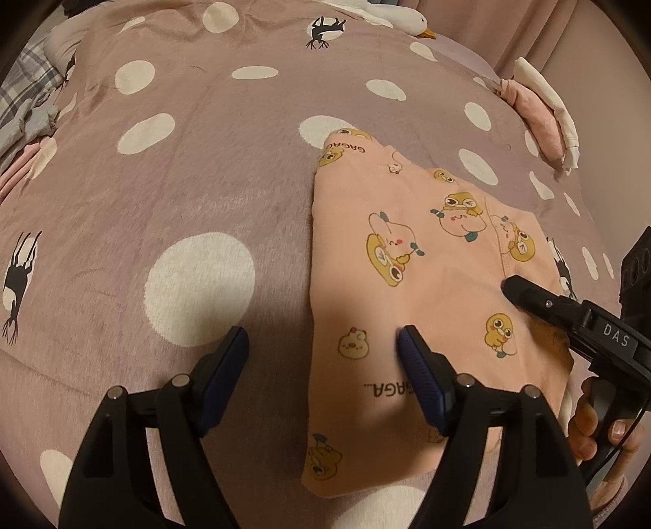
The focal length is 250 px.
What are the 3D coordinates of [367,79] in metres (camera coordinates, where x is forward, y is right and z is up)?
(0.313, 0.065, 0.299)

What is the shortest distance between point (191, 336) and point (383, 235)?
11.8 centimetres

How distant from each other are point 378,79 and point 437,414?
17.25 inches

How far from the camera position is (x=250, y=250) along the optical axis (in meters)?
0.143

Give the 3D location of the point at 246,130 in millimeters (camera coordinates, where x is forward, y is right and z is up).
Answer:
(199, -75, 127)

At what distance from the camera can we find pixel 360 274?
0.115 meters

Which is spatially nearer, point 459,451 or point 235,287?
point 459,451

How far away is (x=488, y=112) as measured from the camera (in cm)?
35.5

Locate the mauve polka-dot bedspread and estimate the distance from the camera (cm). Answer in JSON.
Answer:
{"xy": [195, 171], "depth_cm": 16.4}

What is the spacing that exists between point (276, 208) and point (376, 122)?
18.6cm

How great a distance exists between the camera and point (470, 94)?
350 mm

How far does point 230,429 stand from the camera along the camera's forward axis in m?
0.095

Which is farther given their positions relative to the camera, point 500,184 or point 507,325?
point 500,184

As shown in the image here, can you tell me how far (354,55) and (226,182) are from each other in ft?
1.155

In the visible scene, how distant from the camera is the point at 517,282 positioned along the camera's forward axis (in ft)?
0.445

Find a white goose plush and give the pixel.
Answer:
(402,18)

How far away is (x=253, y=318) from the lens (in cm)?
12.5

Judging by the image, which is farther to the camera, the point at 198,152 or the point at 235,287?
the point at 198,152

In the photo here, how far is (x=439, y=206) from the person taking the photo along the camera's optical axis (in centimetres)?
17.3
